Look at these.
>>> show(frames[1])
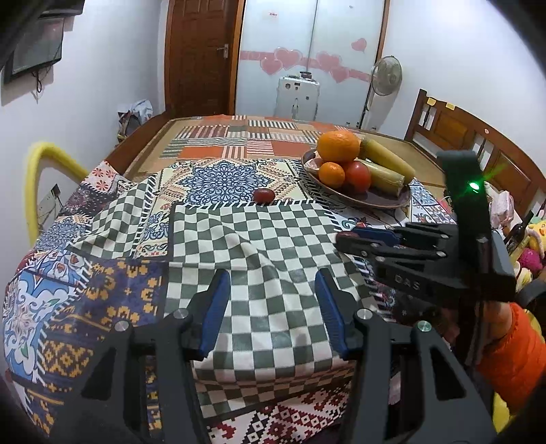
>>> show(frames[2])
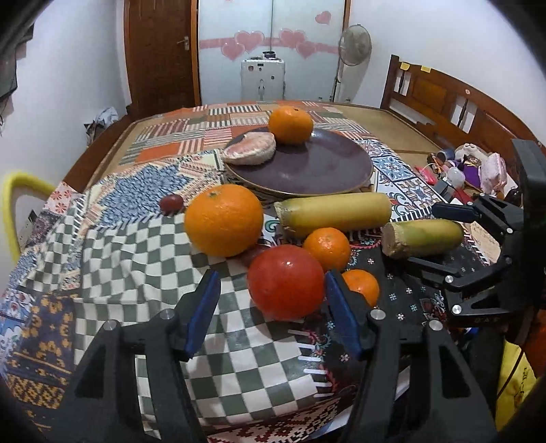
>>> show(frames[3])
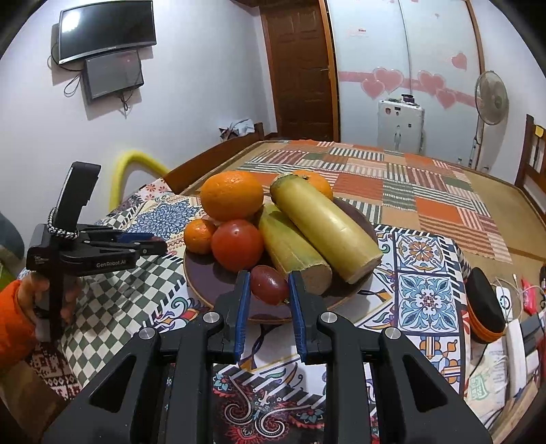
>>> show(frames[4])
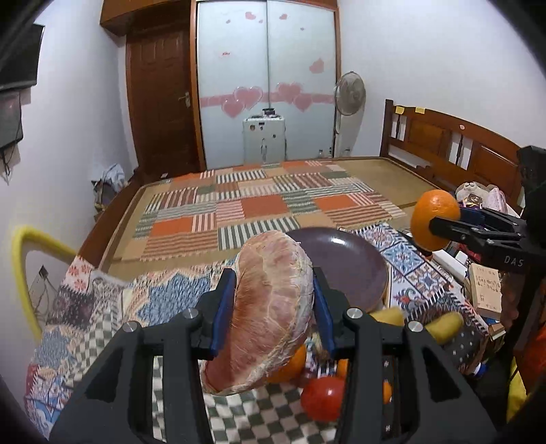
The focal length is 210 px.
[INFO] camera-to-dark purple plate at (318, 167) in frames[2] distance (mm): 261
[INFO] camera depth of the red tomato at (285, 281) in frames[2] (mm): 107
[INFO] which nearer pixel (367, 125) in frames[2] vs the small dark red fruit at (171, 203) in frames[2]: small dark red fruit at (171, 203) in frames[2]
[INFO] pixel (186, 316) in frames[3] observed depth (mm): 170
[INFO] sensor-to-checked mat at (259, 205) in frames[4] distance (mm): 879
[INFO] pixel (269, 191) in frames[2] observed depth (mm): 197
